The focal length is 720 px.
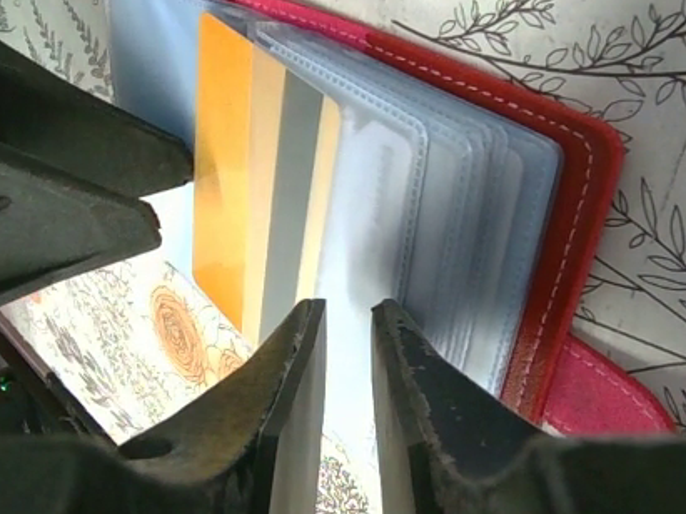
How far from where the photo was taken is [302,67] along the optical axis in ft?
0.476

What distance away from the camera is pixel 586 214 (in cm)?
11.8

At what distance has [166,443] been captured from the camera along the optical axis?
7.7 centimetres

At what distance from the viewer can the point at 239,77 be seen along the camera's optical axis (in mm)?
163

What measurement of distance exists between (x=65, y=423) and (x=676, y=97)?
405 mm

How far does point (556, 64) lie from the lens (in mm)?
117

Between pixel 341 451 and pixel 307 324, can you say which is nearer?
pixel 307 324

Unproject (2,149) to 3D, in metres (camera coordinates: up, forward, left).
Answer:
(0.025, 0.168, 0.080)

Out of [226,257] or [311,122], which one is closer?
[311,122]

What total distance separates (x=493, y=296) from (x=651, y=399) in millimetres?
32

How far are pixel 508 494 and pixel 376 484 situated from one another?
0.562ft

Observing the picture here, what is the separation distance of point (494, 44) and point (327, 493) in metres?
0.153

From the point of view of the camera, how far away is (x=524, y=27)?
0.119m

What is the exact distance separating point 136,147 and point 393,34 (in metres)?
0.089

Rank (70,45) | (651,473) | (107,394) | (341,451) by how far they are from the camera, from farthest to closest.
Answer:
(107,394)
(70,45)
(341,451)
(651,473)

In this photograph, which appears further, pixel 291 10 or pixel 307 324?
pixel 291 10

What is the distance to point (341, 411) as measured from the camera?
0.647ft

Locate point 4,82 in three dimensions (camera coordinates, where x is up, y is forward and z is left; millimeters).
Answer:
(47, 194, 92)

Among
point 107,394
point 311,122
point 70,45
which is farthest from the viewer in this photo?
point 107,394

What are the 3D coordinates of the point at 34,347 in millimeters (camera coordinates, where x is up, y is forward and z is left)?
(-56, 450, 191)

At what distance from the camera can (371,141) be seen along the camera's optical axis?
0.440 feet

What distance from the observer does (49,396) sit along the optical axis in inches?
17.58

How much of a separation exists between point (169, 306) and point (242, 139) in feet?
0.385
